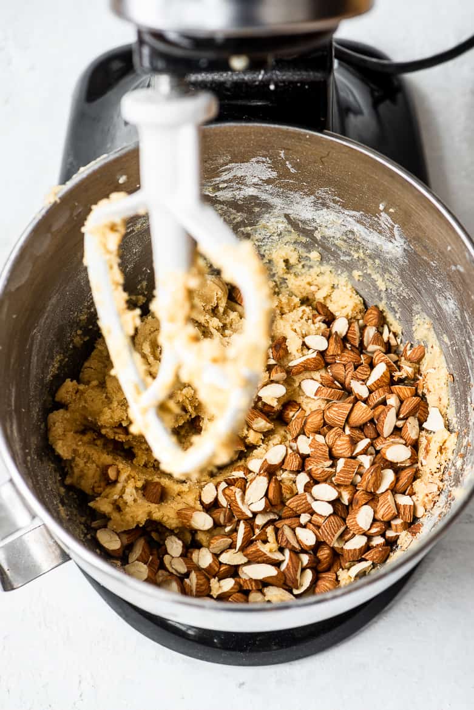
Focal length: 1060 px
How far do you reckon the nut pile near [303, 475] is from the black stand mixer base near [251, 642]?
8.8 cm.
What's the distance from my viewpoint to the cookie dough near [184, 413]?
56.2 cm.
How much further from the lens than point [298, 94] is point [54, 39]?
18.2 cm.
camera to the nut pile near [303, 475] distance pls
54.7 cm.
